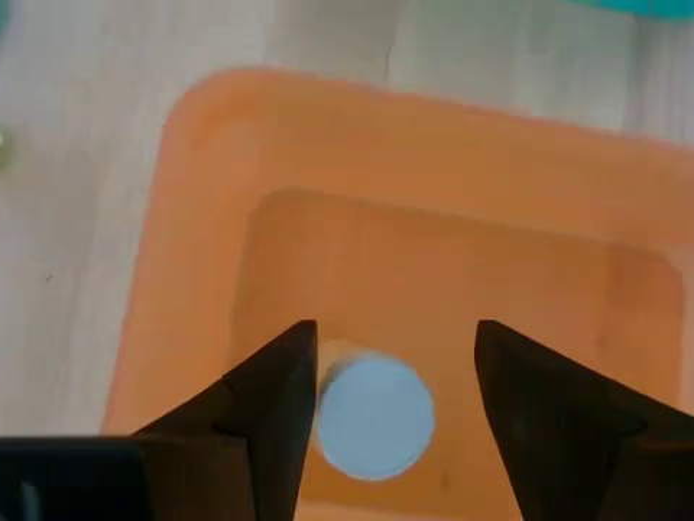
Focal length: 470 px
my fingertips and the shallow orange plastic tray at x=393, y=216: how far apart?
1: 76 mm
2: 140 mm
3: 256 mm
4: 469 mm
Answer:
1
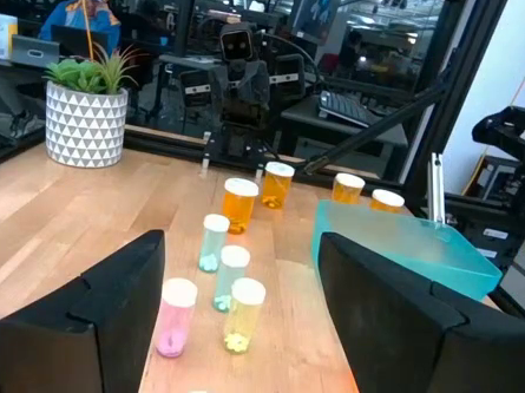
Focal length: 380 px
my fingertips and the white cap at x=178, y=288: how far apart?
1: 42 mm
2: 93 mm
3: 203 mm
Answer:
3
